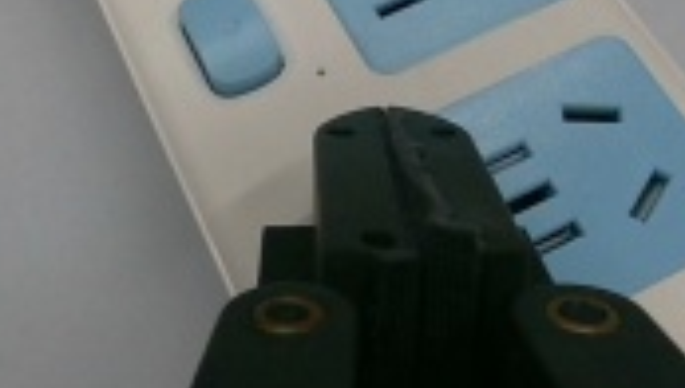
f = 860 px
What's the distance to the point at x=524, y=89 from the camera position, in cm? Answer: about 12.1 cm
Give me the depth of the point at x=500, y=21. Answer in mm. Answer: about 126 mm
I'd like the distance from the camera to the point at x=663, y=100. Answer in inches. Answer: about 4.7 in
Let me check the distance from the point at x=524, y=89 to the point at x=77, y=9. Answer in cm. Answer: about 9.3 cm
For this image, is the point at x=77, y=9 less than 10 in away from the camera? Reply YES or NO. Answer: YES
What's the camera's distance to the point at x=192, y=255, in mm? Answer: about 145 mm
